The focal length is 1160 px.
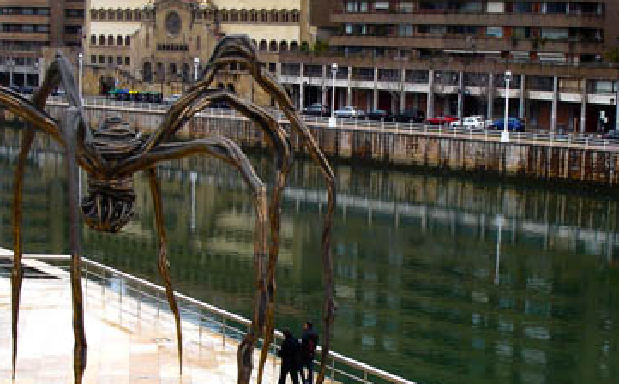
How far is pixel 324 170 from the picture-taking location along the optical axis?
14.8 metres

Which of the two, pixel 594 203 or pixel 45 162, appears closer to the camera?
pixel 594 203

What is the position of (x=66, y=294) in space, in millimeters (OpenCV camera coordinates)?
(-5481, 2296, 26198)

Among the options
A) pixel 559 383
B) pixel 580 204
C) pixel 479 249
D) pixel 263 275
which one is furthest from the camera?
pixel 580 204

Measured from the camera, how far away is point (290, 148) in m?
14.2

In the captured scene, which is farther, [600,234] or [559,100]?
[559,100]

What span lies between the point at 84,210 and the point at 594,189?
49.1 meters

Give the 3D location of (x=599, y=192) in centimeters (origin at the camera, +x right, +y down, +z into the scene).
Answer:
(1513, 4, 6025)

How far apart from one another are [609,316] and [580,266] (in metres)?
7.47

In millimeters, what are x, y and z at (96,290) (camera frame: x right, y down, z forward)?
(-4875, 2260, 26672)

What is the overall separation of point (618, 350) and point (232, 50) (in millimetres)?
19630

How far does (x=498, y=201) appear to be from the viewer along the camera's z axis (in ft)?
189

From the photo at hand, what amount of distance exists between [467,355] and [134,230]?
20715 mm

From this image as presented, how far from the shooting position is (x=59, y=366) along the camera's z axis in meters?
20.0

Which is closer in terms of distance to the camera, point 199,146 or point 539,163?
point 199,146

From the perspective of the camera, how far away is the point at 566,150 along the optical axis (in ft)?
204

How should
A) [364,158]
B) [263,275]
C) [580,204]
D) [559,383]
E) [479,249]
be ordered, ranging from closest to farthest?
[263,275]
[559,383]
[479,249]
[580,204]
[364,158]

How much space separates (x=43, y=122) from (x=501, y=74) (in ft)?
222

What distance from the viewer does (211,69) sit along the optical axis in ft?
47.9

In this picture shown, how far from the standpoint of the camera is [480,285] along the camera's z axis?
1501 inches

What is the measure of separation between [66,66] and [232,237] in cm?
3181

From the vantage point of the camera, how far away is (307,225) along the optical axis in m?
49.1

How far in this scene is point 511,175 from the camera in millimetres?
63671
